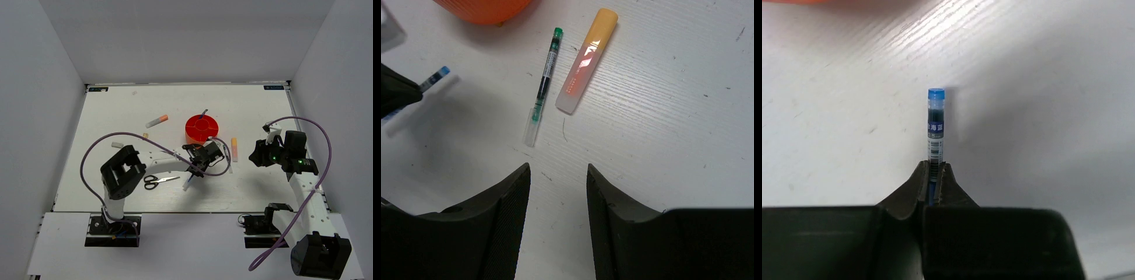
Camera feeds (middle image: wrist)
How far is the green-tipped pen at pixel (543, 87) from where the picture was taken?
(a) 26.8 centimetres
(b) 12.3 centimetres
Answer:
a
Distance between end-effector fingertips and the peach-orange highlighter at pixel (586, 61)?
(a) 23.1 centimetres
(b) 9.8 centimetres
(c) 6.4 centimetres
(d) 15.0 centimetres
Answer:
d
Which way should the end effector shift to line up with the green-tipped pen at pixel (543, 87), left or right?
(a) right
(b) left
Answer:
b
